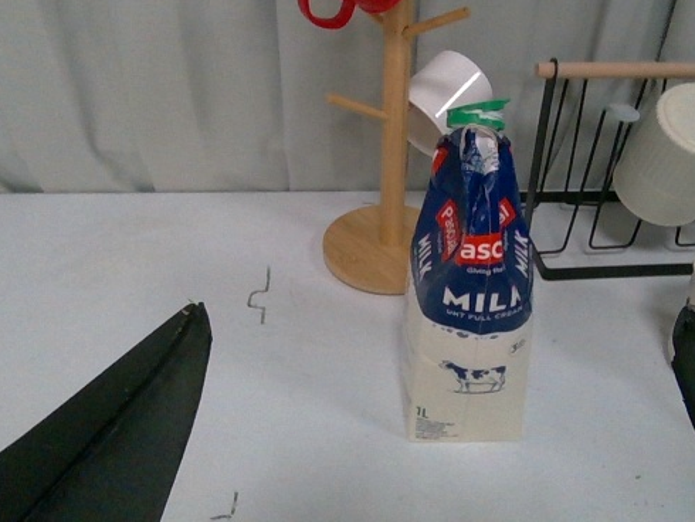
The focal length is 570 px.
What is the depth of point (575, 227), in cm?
57.5
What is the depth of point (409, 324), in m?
0.337
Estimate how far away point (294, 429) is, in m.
0.371
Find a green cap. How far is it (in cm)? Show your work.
Pixel: (485, 114)
Opposite edges: (447, 114), (502, 114)
Span in pixels = 502 - 447 = 55 px
Actual span ≈ 2.9 cm
Depth = focal length × actual span / span in pixels = 570 × 2.9 / 55 = 30.1 cm
